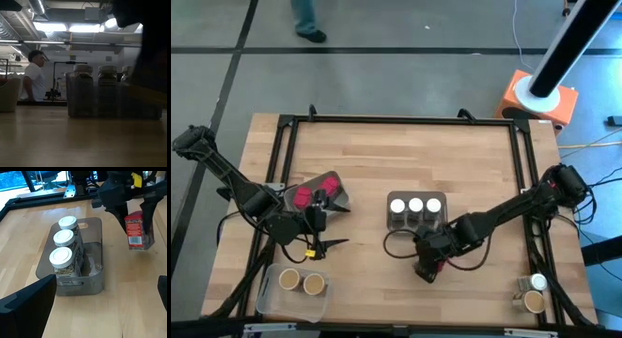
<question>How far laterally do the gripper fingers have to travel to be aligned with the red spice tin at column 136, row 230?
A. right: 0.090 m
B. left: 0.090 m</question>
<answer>A</answer>
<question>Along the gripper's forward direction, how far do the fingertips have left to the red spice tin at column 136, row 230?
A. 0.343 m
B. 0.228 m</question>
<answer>B</answer>
